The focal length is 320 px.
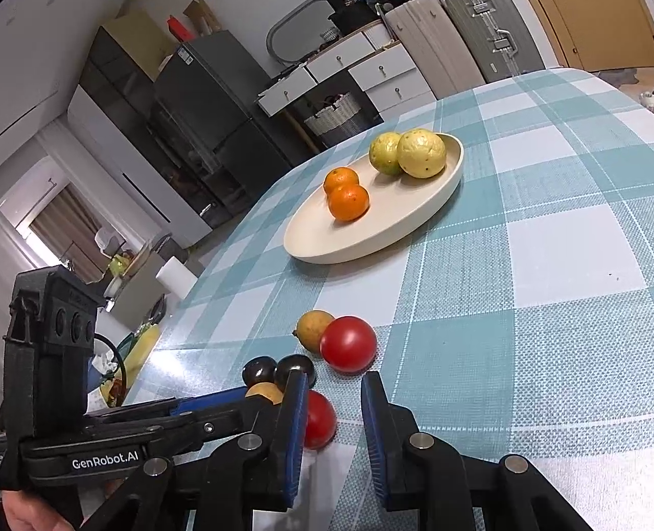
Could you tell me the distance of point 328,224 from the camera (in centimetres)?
32.5

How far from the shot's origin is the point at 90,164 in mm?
2687

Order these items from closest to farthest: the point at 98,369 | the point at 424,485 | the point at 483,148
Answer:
1. the point at 424,485
2. the point at 483,148
3. the point at 98,369

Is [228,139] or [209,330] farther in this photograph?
[228,139]

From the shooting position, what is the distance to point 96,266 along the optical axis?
376.3cm

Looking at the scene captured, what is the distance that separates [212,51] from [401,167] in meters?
2.31

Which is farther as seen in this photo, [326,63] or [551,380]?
[326,63]

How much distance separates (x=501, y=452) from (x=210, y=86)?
2.39m

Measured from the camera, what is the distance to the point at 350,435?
0.446 ft

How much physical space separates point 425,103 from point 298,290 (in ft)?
5.69

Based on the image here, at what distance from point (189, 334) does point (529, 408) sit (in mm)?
375

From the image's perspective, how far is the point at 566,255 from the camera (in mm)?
132

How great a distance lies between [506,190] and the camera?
200 millimetres

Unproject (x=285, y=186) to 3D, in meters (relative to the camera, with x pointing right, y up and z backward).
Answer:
(-0.082, 0.157, -0.606)

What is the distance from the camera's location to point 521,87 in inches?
13.21

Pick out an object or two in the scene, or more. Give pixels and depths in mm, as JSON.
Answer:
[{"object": "fridge", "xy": [215, 120], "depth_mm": 2075}, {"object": "cream oval plate", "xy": [319, 238], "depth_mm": 313}]

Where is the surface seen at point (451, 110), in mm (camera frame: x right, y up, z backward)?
(181, 237, -402)

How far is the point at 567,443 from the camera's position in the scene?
74 millimetres
